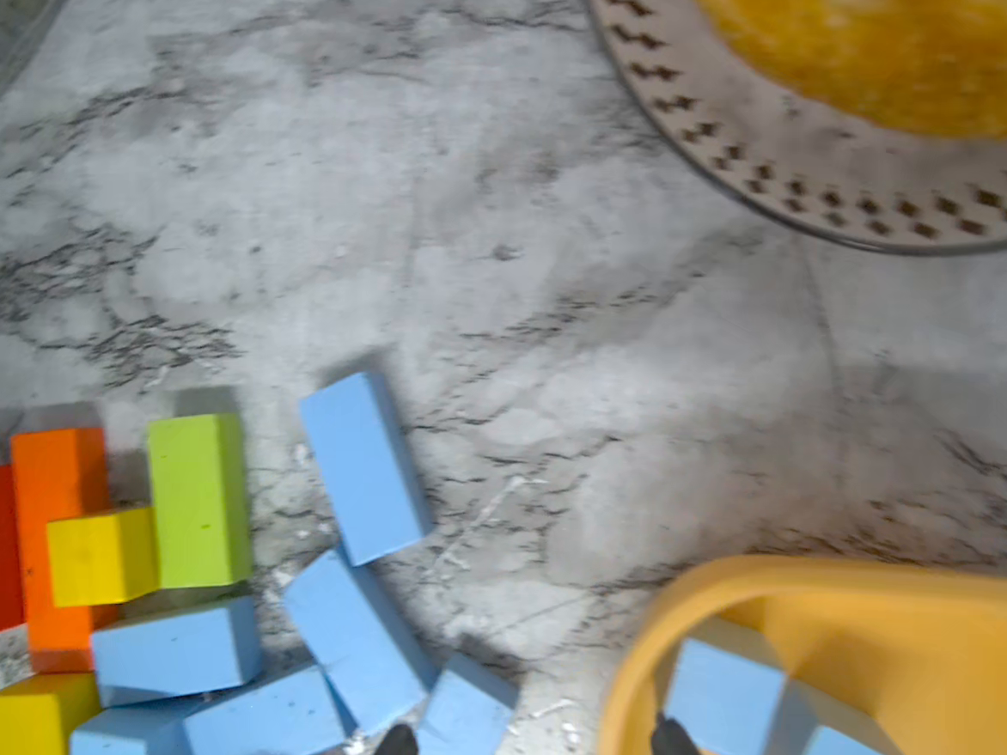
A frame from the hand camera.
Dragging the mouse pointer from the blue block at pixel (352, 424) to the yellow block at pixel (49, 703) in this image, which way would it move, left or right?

left

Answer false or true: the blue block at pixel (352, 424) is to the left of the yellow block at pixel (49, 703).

false

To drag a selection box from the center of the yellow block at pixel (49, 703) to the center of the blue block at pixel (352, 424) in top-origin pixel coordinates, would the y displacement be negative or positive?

negative

